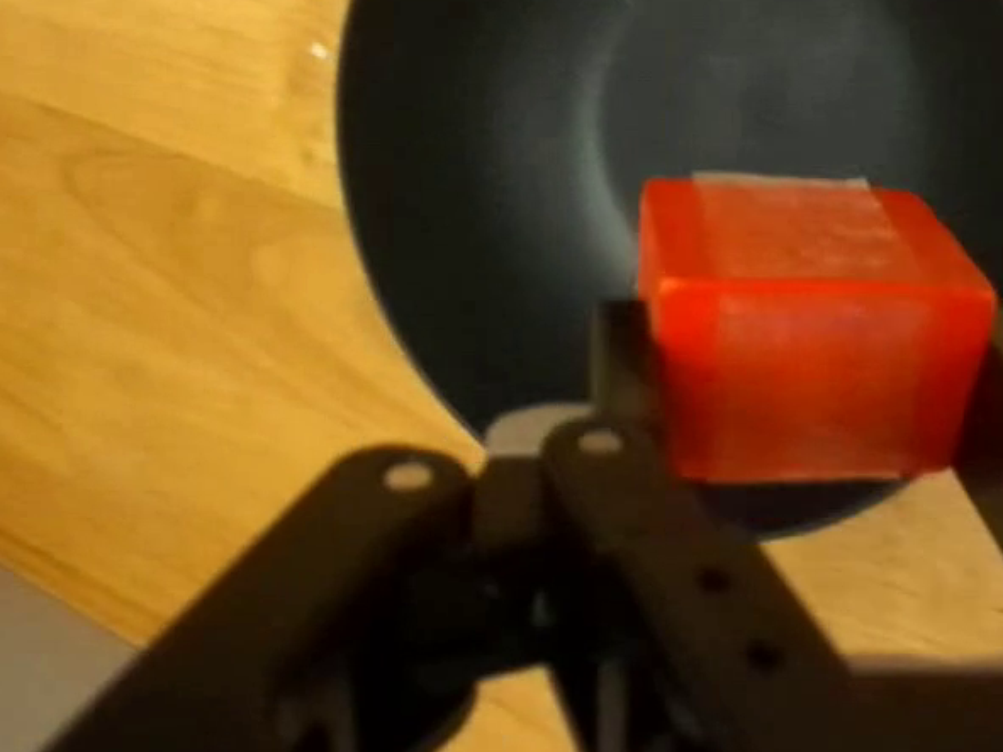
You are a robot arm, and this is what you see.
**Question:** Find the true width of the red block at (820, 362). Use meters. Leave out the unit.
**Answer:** 0.042

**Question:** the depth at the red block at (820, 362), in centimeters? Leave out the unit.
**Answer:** 15.3

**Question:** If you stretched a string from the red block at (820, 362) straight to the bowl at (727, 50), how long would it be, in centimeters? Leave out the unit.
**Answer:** 17.1

